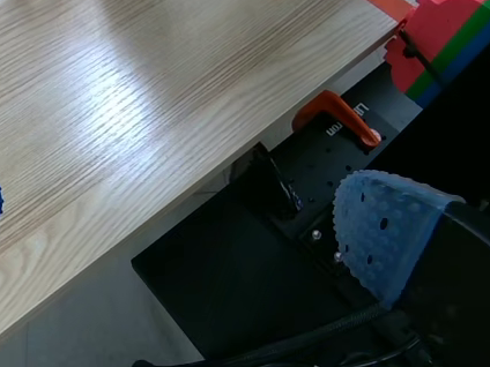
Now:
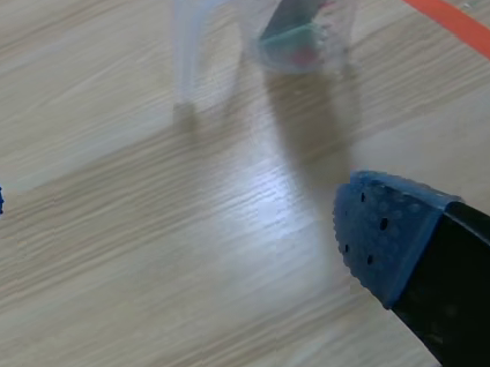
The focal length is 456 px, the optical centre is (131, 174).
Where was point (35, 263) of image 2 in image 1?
out of view
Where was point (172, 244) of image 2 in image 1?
[23, 102]
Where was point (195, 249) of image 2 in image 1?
[45, 103]
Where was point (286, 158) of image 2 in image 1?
[111, 18]
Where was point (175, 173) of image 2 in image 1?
[15, 44]
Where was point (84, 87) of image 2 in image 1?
out of view
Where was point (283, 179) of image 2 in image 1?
[111, 35]
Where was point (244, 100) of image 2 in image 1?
out of view
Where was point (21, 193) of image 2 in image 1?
out of view
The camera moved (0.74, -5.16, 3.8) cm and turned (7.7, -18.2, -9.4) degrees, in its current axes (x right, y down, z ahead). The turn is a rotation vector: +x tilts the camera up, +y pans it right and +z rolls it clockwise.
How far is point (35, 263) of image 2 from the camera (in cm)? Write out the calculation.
In image 1: out of view, so can't triangulate
Depth by eye ≈ 29.2 cm
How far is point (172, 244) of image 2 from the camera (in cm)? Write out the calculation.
In image 1: (23, 102)
Lens distortion: small
Without the rotation = (23, 102) rotated by (-7.7, 18.2, 9.4) degrees = (178, 161)
Parallax in y = 161 − 244 = -83 px
Pixels from centre = 161 − 174 = -13 px
Depth = (focal length × move down − pixels from centre × move ahead) / parallax = (456 × (-5.16) − (-13) × 3.8) / (-83) = (-2352.96 − (-49.4)) / (-83) = -2303.56 / (-83) = 27.8 cm
